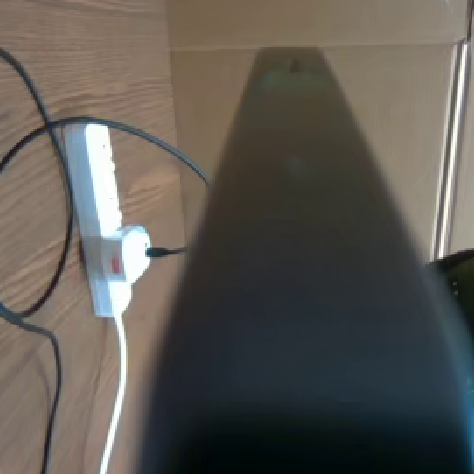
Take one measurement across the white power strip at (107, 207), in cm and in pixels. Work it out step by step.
Real size ~ 19.3 cm
Endpoints: (92, 125), (127, 305)
Apparent size = sqrt((127 - 92)**2 + (305 - 125)**2) = 183 px
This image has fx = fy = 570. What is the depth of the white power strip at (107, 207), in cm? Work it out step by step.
Distance = focal length * real size / apparent size = 570 * 19.3 / 183 = 60.1 cm
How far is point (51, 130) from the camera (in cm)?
51.1
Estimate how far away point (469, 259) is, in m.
0.226
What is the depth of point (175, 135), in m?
0.920
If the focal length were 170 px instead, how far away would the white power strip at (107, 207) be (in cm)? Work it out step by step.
Distance = focal length * real size / apparent size = 170 * 19.3 / 183 = 17.9 cm
